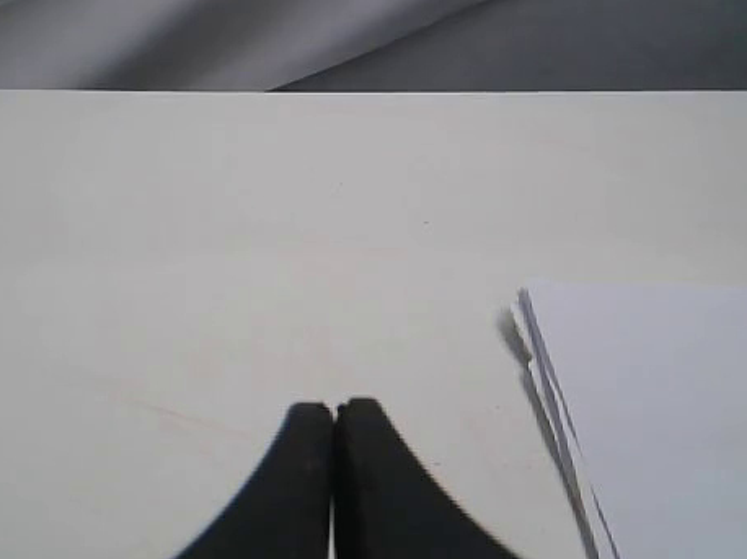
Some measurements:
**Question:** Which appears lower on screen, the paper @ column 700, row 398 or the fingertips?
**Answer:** The fingertips are lower in the image.

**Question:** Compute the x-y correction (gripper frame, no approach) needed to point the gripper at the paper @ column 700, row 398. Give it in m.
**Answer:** You'd move 0.172 m to the right and 0.113 m down.

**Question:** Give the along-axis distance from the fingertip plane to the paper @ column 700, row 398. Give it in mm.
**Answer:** 232 mm more.

